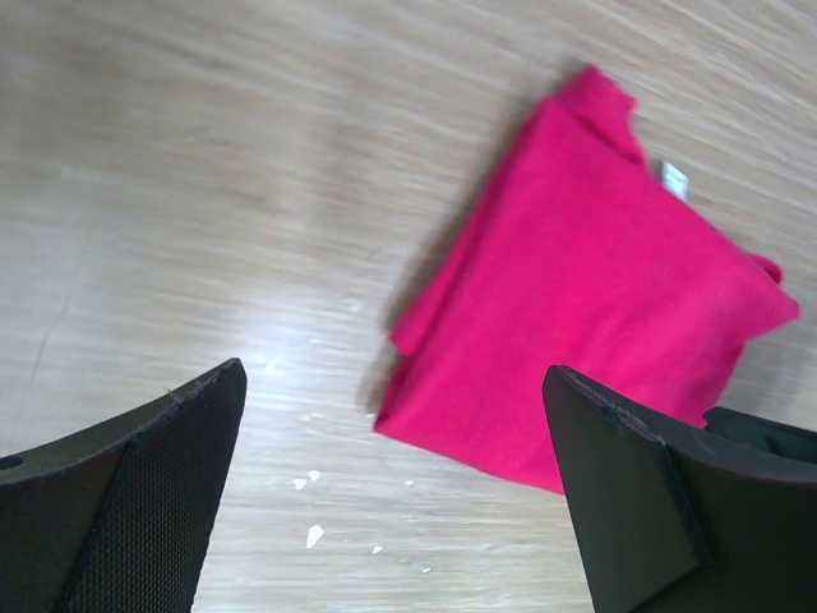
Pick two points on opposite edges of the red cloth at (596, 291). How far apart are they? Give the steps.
Actual span ≈ 22.3 cm
Endpoints: (449, 456), (678, 200)
Span in the image = √((678 − 449)² + (456 − 200)²) = 343 px
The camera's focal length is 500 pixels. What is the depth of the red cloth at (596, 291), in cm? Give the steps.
Depth = focal length × actual span / span in the image = 500 × 22.3 / 343 = 32.5 cm
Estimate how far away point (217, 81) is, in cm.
24.9
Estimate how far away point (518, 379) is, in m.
0.33
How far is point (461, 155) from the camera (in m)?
0.30
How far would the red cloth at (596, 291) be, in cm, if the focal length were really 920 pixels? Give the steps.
Depth = focal length × actual span / span in the image = 920 × 22.3 / 343 = 59.8 cm
